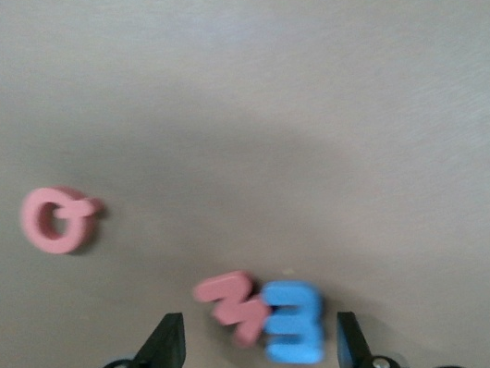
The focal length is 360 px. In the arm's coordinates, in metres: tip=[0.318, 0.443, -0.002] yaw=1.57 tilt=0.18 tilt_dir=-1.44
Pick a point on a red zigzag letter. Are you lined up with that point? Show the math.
Red zigzag letter: at (235, 306)
Going straight down, the gripper lands at: (260, 324)
Offset right in the picture ≈ -0.011 m
Offset up in the picture ≈ 0.010 m
Picture right, in the arm's axes = (cos(yaw), sin(yaw)) = (cos(1.57), sin(1.57)) = (0.001, 1.000)
Picture up, in the arm's axes = (-sin(yaw), cos(yaw)) = (-1.000, 0.001)
Move = offset right × picture right + offset up × picture up = -0.011 × (0.001, 1.000) + 0.010 × (-1.000, 0.001) = (-0.010, -0.011) m
Target = tip + move = (0.318, 0.443) + (-0.010, -0.011) = (0.308, 0.432) m
Length of the move = √((-0.010)² + (-0.011)²) = 0.015 m
Lined up (within 0.02 m)? 0.015 < 0.02, so yes
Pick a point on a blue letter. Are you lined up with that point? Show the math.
Blue letter: at (292, 323)
Going straight down, the gripper lands at: (260, 324)
Offset right in the picture ≈ 0.015 m
Offset up in the picture ≈ 0.004 m
Picture right, in the arm's axes = (cos(yaw), sin(yaw)) = (cos(1.57), sin(1.57)) = (0.001, 1.000)
Picture up, in the arm's axes = (-sin(yaw), cos(yaw)) = (-1.000, 0.001)
Move = offset right × picture right + offset up × picture up = 0.015 × (0.001, 1.000) + 0.004 × (-1.000, 0.001) = (-0.004, 0.015) m
Target = tip + move = (0.318, 0.443) + (-0.004, 0.015) = (0.314, 0.458) m
Length of the move = √((-0.004)² + 0.015²) = 0.016 m
Lined up (within 0.02 m)? 0.016 < 0.02, so yes
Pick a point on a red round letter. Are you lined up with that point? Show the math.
Red round letter: at (55, 220)
Going straight down, the gripper lands at: (260, 324)
Offset right in the picture ≈ -0.106 m
Offset up in the picture ≈ 0.046 m
Picture right, in the arm's axes = (cos(yaw), sin(yaw)) = (cos(1.57), sin(1.57)) = (0.001, 1.000)
Picture up, in the arm's axes = (-sin(yaw), cos(yaw)) = (-1.000, 0.001)
Move = offset right × picture right + offset up × picture up = -0.106 × (0.001, 1.000) + 0.046 × (-1.000, 0.001) = (-0.046, -0.106) m
Target = tip + move = (0.318, 0.443) + (-0.046, -0.106) = (0.272, 0.337) m
Length of the move = √((-0.046)² + (-0.106)²) = 0.116 m
Lined up (within 0.02 m)? 0.116 ≥ 0.02, so no
